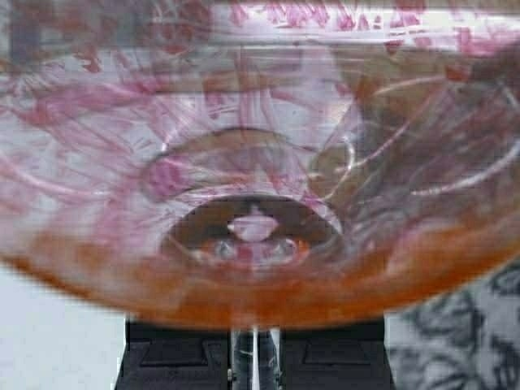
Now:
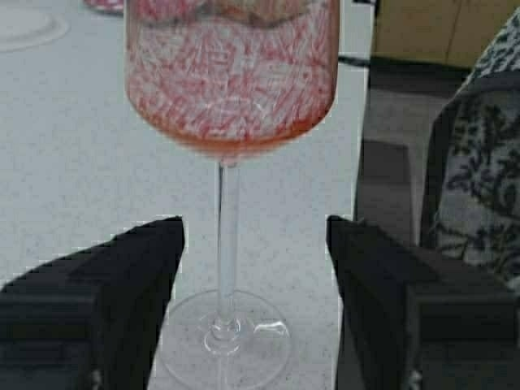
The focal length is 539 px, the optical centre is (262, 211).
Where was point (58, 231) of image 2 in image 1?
out of view
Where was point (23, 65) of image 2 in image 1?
out of view
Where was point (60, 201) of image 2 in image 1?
out of view
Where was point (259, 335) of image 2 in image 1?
out of view
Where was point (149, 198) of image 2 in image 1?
out of view
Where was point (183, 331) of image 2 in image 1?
out of view
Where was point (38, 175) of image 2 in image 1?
out of view
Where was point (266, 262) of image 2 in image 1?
out of view
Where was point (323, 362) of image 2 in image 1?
out of view
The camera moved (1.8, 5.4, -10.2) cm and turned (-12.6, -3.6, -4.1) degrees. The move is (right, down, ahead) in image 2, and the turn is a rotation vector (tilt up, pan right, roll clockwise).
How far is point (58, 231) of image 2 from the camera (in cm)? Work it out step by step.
Same point in image 1: out of view, so can't triangulate
Depth ≈ 34.6 cm
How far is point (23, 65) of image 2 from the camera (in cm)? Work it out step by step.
Same point in image 1: out of view, so can't triangulate
Depth ≈ 60.1 cm
